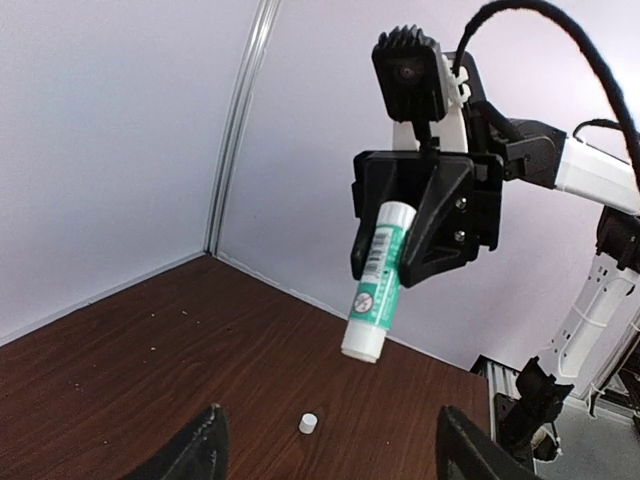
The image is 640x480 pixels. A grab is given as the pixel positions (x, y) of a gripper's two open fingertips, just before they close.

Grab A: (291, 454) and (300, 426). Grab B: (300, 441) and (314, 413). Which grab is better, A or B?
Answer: B

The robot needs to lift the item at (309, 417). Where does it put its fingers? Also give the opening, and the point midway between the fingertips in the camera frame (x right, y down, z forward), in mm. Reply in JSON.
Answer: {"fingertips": [[293, 421], [321, 432]], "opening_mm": 41, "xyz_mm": [-28, 236, 408]}

